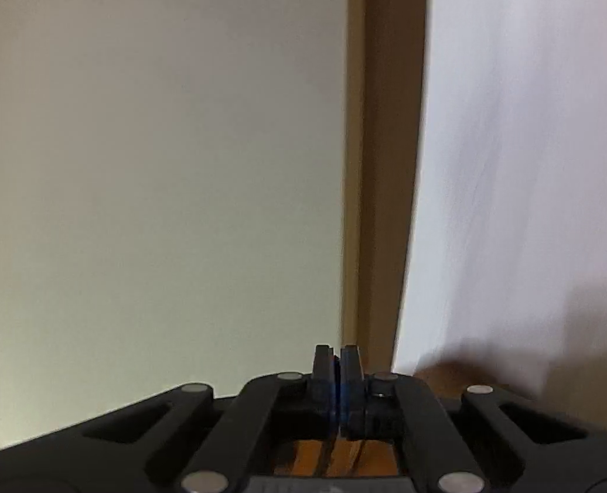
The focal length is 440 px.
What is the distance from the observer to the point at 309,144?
5.400 ft

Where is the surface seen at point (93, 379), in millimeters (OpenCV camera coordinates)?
(-875, 538, 1588)

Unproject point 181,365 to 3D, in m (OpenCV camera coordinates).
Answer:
(-0.509, 0.490, 1.710)

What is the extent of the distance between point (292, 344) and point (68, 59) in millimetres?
1455

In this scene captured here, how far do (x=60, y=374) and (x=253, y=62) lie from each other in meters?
1.441

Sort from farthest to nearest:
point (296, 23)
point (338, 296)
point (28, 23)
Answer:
point (338, 296), point (296, 23), point (28, 23)

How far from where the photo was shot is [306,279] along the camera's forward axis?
1.800 metres

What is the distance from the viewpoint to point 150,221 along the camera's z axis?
151.0cm

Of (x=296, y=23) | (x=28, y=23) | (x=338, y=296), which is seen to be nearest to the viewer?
(x=28, y=23)

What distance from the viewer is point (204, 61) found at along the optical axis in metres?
1.418

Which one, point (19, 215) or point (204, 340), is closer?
point (19, 215)

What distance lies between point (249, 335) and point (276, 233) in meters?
0.442

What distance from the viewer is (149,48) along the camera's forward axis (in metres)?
1.334

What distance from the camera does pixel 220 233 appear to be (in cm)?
161.5

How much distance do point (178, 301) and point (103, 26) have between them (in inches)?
41.86

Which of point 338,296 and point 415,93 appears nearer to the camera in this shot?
point 415,93

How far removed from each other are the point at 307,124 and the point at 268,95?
0.191 meters

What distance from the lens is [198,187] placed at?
1.539 metres

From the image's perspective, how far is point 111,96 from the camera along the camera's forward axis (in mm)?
1334

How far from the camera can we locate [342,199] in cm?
175.9

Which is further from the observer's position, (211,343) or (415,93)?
(211,343)

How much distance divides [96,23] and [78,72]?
7.18 inches

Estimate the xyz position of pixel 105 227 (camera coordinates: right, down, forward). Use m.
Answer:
(-0.715, -0.071, 1.455)
